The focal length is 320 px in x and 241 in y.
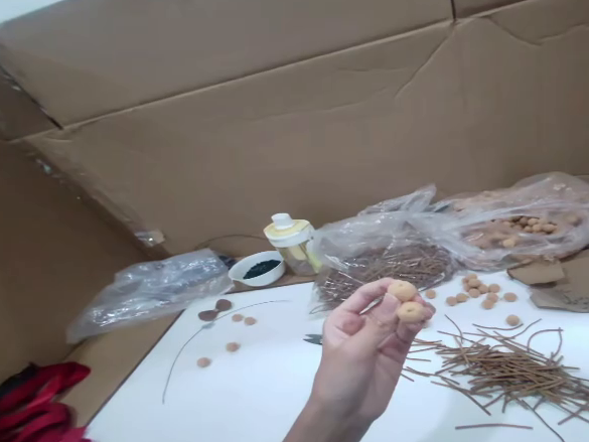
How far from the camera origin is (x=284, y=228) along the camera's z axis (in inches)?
24.92

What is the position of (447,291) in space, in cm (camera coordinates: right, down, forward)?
(23.8, 14.8, 46.2)

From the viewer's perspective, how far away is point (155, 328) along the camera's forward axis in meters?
0.69

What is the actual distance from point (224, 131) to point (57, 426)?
69.5cm

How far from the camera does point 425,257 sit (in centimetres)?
51.4

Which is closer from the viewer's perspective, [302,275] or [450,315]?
[450,315]

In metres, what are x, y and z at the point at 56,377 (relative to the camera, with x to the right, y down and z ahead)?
(-0.376, 0.345, 0.621)

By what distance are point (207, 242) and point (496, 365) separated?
729 millimetres

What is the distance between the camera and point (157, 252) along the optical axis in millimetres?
875

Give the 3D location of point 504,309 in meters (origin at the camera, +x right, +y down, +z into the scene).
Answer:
(0.286, 0.164, 0.380)

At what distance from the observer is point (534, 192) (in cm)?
43.3

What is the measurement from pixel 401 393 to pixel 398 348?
0.21 metres

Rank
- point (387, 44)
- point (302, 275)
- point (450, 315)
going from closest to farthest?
point (450, 315)
point (387, 44)
point (302, 275)

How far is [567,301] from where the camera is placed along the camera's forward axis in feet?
1.14

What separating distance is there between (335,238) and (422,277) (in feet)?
0.56

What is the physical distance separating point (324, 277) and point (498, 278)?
0.29m

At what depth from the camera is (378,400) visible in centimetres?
19.0

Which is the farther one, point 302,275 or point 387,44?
point 302,275

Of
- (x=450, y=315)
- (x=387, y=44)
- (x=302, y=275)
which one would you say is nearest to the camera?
(x=450, y=315)

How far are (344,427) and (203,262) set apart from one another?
647 millimetres

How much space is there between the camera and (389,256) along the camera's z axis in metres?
0.51

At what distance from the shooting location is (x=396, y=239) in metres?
0.52
